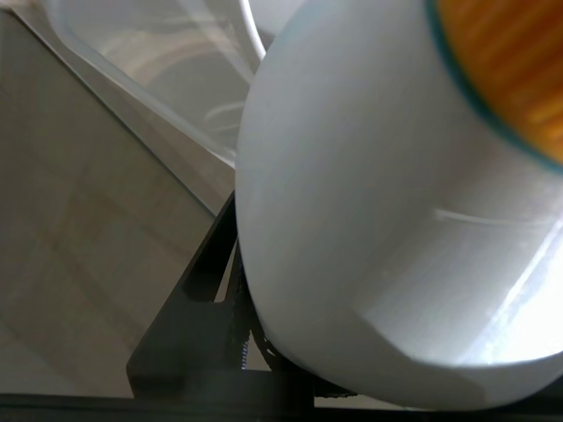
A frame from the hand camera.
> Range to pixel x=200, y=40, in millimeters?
238 millimeters
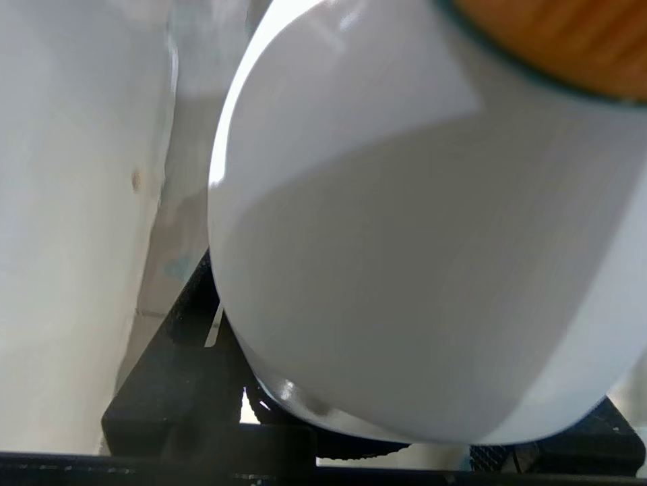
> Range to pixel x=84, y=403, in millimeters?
291 millimeters
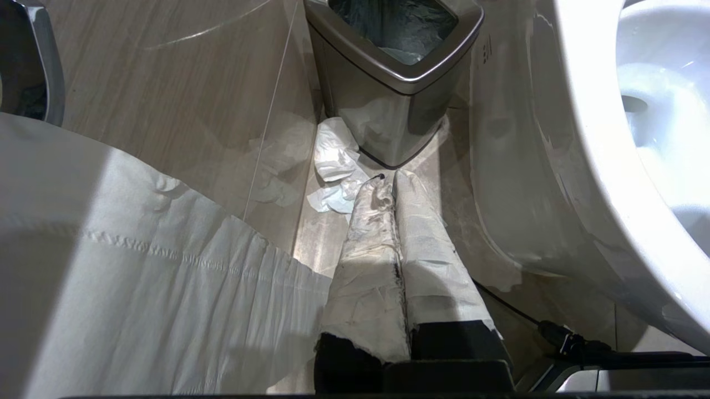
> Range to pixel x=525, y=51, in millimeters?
403 millimeters
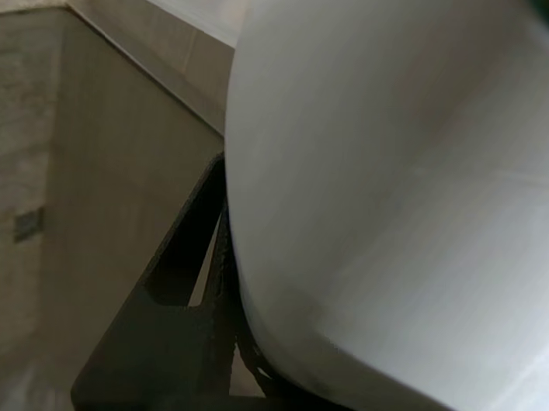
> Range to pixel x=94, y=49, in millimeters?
806 millimeters
